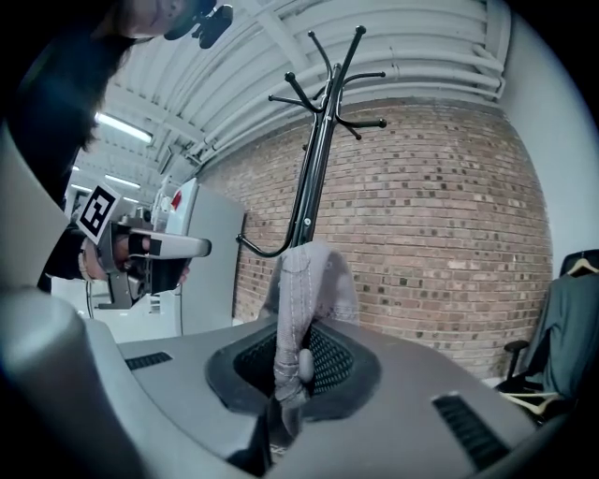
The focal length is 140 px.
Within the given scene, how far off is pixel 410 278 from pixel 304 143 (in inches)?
53.63

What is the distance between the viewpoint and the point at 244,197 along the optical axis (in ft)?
4.722

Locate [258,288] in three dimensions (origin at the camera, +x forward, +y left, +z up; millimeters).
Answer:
(1164, 359, -412)

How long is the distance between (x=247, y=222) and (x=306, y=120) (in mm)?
1250

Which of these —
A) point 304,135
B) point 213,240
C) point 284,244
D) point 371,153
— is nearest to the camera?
point 284,244

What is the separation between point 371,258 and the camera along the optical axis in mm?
786

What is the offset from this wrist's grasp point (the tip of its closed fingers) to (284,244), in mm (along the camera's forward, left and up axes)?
(154, 21, 47)

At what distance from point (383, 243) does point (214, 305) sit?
1.375 metres

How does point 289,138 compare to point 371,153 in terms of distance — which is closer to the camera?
point 371,153

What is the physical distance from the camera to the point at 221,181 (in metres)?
1.794

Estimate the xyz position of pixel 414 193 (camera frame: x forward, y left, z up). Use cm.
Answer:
(70.6, -69.9, 29.5)

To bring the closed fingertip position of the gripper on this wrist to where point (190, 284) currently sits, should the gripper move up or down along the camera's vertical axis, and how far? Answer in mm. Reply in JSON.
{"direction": "down", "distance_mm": 270}

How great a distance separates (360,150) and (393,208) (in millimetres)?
520

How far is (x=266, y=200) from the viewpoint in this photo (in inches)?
49.98

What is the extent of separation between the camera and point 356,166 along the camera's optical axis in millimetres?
911

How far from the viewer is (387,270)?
73.2 centimetres

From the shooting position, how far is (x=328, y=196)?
982 millimetres

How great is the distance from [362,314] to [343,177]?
3.046 ft

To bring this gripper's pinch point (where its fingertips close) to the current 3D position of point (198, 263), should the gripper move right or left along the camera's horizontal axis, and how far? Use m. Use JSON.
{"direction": "left", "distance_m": 0.760}

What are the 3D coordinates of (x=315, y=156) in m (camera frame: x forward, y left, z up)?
(0.249, -0.030, 0.164)

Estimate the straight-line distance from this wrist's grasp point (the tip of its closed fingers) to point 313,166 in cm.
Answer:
24.4

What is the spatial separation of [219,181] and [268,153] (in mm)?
952

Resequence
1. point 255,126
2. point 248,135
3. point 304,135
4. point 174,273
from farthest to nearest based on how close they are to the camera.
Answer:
point 248,135 > point 255,126 > point 304,135 > point 174,273

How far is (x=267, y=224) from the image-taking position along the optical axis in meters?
1.217

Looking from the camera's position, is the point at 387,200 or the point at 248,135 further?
the point at 248,135

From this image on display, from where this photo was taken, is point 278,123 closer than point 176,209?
No

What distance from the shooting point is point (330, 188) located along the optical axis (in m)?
0.979
